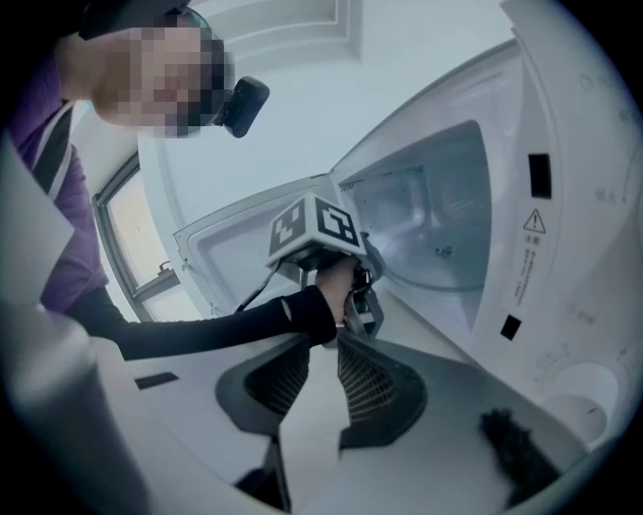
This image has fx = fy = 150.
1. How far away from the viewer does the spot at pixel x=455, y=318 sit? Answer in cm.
Around 12.8 cm.
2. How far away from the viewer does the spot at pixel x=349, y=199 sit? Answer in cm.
Around 30.9 cm.
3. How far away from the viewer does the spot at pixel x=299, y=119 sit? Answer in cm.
Around 44.3 cm.
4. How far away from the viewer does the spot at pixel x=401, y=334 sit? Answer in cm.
Around 19.1 cm.
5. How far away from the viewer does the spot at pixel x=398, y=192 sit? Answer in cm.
Around 34.8 cm.
